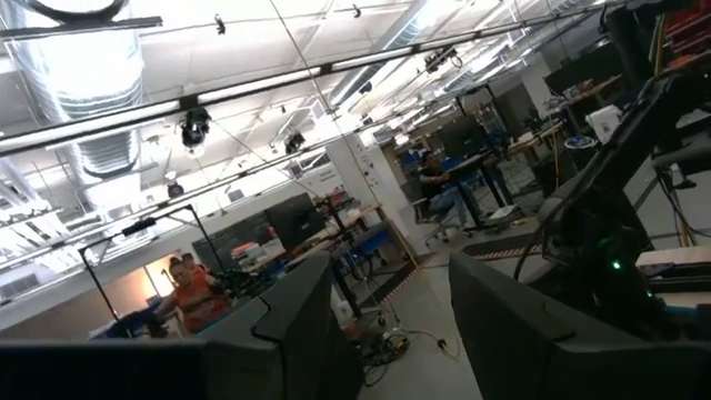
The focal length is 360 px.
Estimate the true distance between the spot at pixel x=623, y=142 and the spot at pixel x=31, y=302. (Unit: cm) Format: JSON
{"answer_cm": 489}
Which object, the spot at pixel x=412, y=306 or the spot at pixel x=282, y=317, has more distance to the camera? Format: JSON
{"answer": "spot at pixel x=412, y=306"}
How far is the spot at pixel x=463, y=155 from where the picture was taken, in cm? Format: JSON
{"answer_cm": 445}
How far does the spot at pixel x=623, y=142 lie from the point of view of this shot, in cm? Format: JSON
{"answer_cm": 42}
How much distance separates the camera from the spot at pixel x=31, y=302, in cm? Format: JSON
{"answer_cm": 356}
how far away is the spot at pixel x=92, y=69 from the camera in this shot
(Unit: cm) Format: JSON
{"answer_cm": 229}
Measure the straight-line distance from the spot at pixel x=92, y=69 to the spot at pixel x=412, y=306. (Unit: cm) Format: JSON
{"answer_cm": 317}
